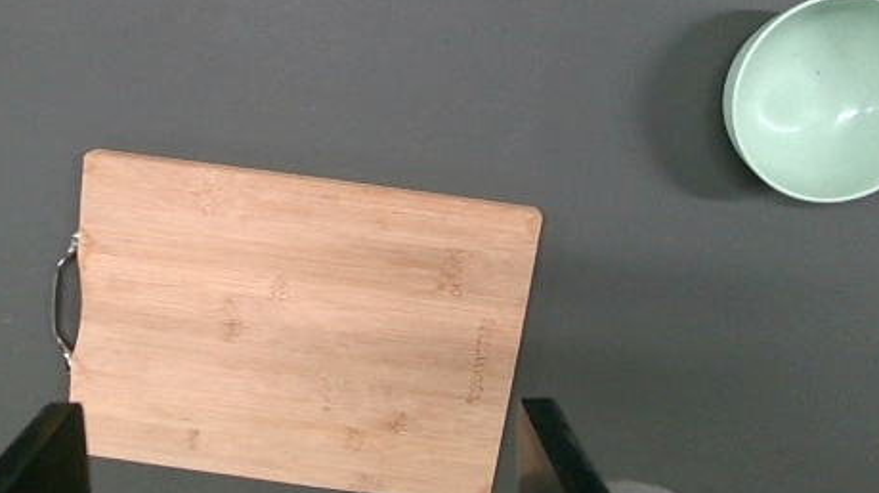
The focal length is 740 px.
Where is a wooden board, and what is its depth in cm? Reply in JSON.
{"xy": [283, 327], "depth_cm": 55.1}
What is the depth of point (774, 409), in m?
0.562
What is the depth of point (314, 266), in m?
0.541
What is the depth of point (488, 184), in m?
0.538
